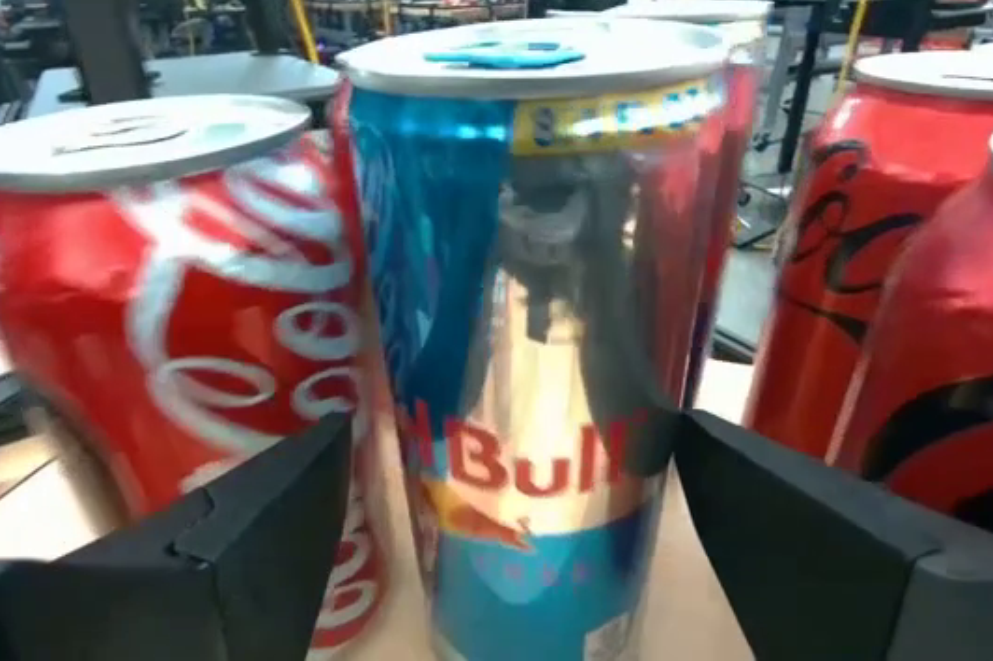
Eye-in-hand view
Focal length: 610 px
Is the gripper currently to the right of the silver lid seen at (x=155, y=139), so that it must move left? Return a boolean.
True

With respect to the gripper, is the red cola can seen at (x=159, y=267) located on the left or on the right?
Left.

